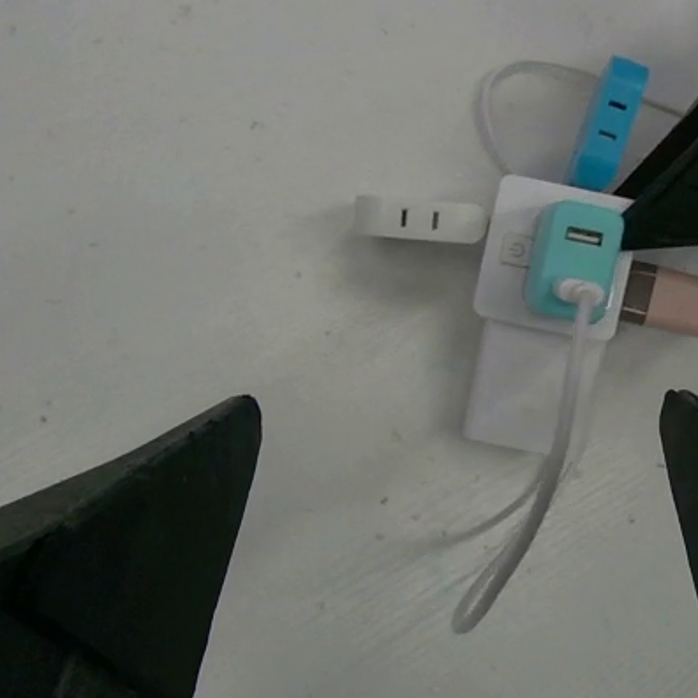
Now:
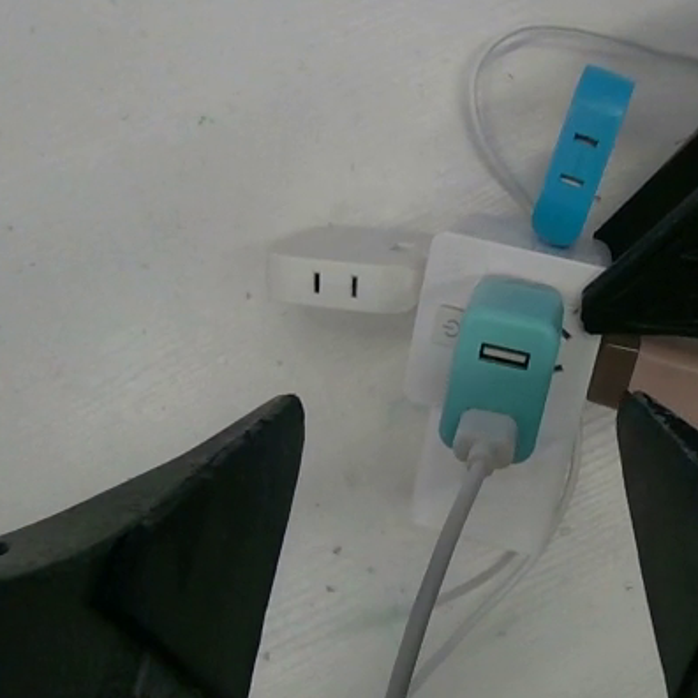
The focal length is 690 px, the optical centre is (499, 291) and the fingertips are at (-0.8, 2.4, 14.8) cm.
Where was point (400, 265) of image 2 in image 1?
[474, 204]
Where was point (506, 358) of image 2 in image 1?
[584, 239]
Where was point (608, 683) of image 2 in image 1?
[623, 607]
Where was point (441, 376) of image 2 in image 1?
[509, 288]
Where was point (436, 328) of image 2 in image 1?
[503, 251]
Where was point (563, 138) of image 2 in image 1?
[595, 107]
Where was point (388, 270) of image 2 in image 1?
[463, 207]
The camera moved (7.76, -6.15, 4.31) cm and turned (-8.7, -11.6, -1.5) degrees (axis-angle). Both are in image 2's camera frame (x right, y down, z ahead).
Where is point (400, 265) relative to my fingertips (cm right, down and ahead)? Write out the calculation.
In image 1: (474, 204)
Lens distortion: small
Corrected for the turn = (474, 204) rotated by (8.7, 11.6, 1.5) degrees = (620, 93)
Parallax in x = 620 − 400 = 220 px
Pixels from centre = 620 − 499 = 121 px
Depth = (focal length × move right − pixels from centre × move ahead) / parallax = (690 × 7.76 − 121 × 4.31) / 220 = (5354.4 − 521.51) / 220 = 4832.89 / 220 = 22.0 cm
Right of the camera = (x − centre x) × depth / focal length = (400 − 499) × 22.0 / 690 = -3.2 cm
Down from the camera = (y − centre y) × depth / focal length = (265 − 291) × 22.0 / 690 = -0.8 cm
From the fingertips = (right, down, depth) − fingertips = (-3.2, -0.8, 22.0) − (-0.8, 2.4, 14.8) = (-2.4, -3.2, 7.2) cm
Would closing now pinch that exact spot? no
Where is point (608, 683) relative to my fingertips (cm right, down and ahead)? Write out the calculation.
In image 1: (623, 607)
Lens distortion: small
Corrected for the turn = (623, 607) rotated by (8.7, 11.6, 1.5) degrees = (756, 506)
Parallax in y = 506 − 683 = -177 px
Pixels from centre = 506 − 291 = 215 px
Depth = (focal length × move down − pixels from centre × move ahead) / parallax = (690 × (-6.15) − 215 × 4.31) / (-177) = (-4243.5 − 926.65) / (-177) = -5170.15 / (-177) = 29.2 cm
Right of the camera ≈ 4.7 cm
Down from the camera ≈ 16.8 cm
From the fingertips = (right, down, depth) − fingertips = (4.7, 16.8, 29.2) − (-0.8, 2.4, 14.8) = (5.5, 14.4, 14.4) cm
Would closing now pinch that exact spot? no
